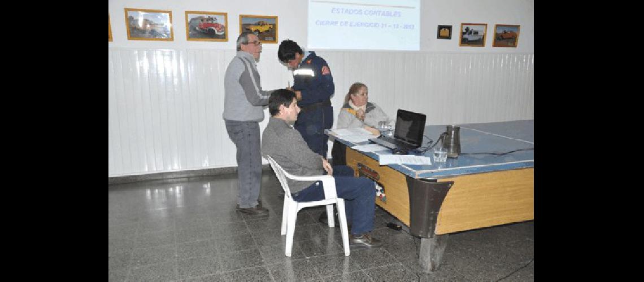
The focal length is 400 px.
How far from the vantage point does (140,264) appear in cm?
264

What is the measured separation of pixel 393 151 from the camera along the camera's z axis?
9.05 feet

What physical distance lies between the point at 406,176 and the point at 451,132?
0.46m

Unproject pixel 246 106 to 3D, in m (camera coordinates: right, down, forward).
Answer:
(-0.65, -0.30, 3.46)

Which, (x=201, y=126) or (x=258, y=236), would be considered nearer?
(x=258, y=236)

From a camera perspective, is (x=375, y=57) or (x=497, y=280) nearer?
(x=497, y=280)

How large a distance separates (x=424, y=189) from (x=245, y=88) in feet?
5.91

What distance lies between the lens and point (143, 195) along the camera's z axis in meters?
4.21

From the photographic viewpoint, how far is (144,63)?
4441 millimetres

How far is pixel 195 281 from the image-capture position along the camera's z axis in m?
2.42

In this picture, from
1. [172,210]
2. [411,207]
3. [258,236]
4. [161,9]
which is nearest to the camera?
[411,207]

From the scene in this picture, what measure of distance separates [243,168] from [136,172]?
6.08 feet

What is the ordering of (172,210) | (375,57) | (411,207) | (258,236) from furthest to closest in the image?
(375,57) > (172,210) > (258,236) > (411,207)

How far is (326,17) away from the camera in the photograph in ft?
16.4

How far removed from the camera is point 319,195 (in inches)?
104

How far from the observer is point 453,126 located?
2.69 m

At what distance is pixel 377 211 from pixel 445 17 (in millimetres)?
3312

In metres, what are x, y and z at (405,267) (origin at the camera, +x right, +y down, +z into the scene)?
(0.54, 0.81, 2.57)

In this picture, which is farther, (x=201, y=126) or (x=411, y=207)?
(x=201, y=126)

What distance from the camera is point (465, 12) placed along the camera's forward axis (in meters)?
5.70

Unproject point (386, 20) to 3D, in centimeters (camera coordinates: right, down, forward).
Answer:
(85, -158, 529)

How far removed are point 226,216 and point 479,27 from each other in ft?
14.7

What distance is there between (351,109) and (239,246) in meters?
1.64
